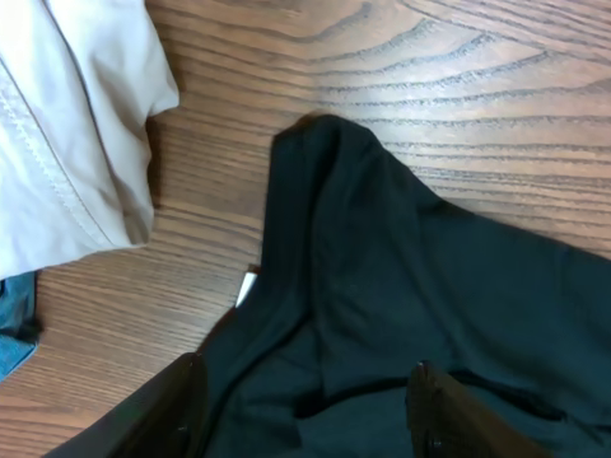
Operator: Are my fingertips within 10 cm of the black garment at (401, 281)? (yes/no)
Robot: No.
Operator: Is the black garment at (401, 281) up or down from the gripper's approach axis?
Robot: Down.
